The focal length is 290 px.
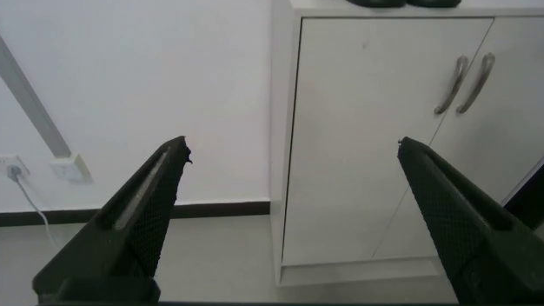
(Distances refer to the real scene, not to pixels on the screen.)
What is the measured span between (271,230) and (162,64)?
2.172 ft

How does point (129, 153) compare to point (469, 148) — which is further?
point (129, 153)

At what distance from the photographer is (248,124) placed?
0.82m

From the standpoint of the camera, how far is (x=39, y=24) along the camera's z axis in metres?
0.61

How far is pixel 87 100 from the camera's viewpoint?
0.73 m

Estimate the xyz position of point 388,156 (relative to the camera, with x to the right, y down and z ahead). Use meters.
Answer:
(0.227, 0.008, 0.547)

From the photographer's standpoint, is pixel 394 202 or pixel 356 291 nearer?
pixel 394 202

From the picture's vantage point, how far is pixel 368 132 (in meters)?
0.50

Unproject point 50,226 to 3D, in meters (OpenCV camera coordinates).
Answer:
(-0.794, 0.264, 0.996)

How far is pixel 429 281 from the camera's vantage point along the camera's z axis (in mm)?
945

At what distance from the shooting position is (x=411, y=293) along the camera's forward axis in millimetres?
912

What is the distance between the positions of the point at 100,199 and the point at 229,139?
51.6 centimetres

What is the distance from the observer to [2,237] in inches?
37.80

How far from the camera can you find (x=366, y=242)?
0.78 metres

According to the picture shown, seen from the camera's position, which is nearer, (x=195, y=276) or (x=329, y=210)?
(x=329, y=210)

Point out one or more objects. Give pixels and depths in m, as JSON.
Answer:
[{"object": "cabinet", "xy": [376, 127], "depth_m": 0.495}]

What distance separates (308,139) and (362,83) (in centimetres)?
12.7

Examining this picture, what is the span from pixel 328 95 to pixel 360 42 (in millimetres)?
87
